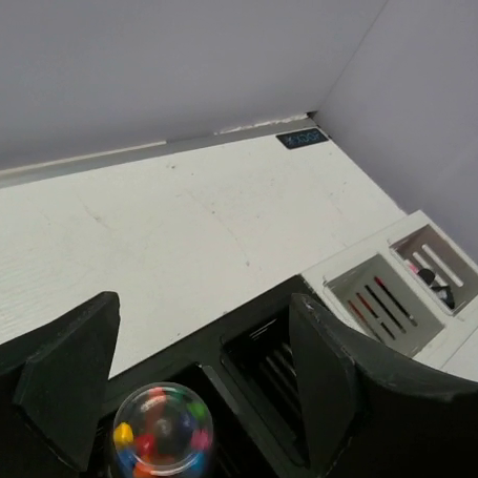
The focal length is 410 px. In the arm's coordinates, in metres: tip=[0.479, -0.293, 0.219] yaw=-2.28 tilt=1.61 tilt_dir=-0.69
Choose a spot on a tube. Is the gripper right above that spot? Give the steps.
Tube: pixel (164, 440)
Where the gripper would land: (153, 384)
Gap right in the picture ≈ 0.003 m
Gap up in the picture ≈ -0.032 m
Picture right, in the arm's axes = (cos(yaw), sin(yaw)) = (cos(-2.28), sin(-2.28)) = (-0.651, -0.759)
Picture up, in the arm's axes = (-sin(yaw), cos(yaw)) = (0.759, -0.651)
Move = gap right · picture right + gap up · picture up = 0.003 · (-0.651, -0.759) + (-0.032) · (0.759, -0.651) = (-0.026, 0.019) m
Target = tip + move = (0.479, -0.293) + (-0.026, 0.019) = (0.453, -0.274) m
Distance to move = √((-0.026)² + 0.019²) = 0.032 m
Lined up (within 0.02 m)? 0.032 ≥ 0.02, so no
